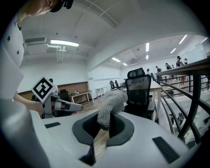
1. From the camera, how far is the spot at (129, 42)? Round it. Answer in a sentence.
The spot at (129, 42) lies at roughly 4 feet from the camera.
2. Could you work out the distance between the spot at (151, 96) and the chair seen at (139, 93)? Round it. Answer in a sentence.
The distance from the spot at (151, 96) to the chair seen at (139, 93) is 4 feet.
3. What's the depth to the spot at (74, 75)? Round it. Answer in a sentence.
The spot at (74, 75) lies at roughly 9 feet from the camera.
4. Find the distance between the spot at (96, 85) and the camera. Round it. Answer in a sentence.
The camera sees the spot at (96, 85) at a depth of 13 feet.
